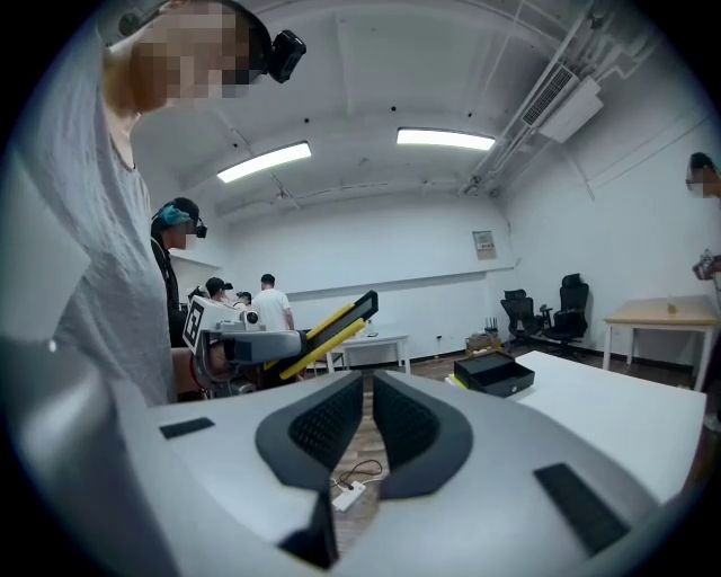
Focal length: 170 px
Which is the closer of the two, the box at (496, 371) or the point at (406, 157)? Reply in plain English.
In the comparison between the box at (496, 371) and the point at (406, 157), the closer to the camera is the box at (496, 371).
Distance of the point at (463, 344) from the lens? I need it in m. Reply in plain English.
The camera sees the point at (463, 344) at a depth of 2.53 m.
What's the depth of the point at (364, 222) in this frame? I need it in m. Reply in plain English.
The point at (364, 222) is at a depth of 2.68 m.
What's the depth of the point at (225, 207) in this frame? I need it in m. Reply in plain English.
The point at (225, 207) appears at a camera distance of 2.44 m.
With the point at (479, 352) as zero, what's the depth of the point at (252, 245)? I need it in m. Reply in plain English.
The point at (252, 245) sits deeper in the scene than the point at (479, 352), by 0.53 m.
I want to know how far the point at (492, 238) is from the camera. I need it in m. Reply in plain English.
The estimated depth of the point at (492, 238) from the camera is 2.54 m.
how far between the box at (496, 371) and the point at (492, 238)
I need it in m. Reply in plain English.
The distance of the box at (496, 371) from the point at (492, 238) is about 2.92 m.
